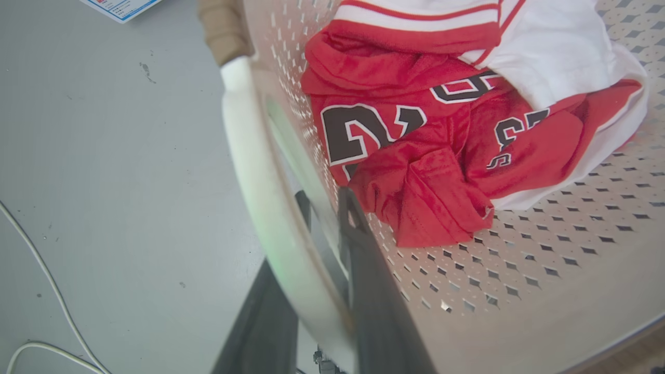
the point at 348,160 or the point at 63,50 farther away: The point at 63,50
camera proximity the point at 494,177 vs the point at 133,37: The point at 494,177
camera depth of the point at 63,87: 41 cm
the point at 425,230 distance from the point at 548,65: 16 cm
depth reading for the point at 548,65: 19 cm
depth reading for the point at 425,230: 22 cm
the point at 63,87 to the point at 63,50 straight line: 6 cm
